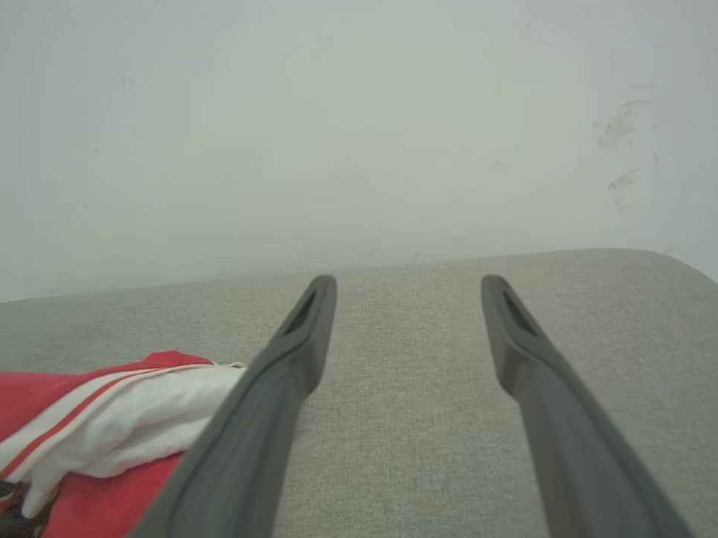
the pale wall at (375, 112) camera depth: 21.3 inches
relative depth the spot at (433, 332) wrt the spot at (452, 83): -7.2 inches
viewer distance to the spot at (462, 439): 9.1 inches
